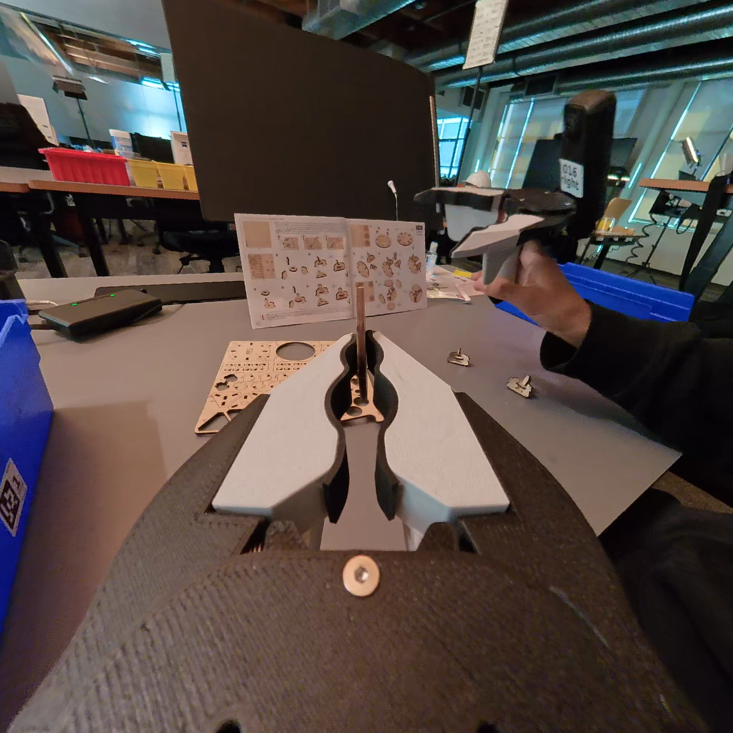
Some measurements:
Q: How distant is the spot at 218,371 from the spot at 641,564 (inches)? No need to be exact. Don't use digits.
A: seventeen inches
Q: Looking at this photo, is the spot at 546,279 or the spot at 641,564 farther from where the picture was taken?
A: the spot at 546,279
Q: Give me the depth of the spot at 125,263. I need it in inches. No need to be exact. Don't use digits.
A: one hundred four inches
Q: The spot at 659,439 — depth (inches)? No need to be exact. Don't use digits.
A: fourteen inches
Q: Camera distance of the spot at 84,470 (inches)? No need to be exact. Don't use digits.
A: nine inches
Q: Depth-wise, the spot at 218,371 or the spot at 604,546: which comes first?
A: the spot at 604,546
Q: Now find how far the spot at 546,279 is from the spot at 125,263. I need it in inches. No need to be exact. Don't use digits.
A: one hundred thirty-one inches
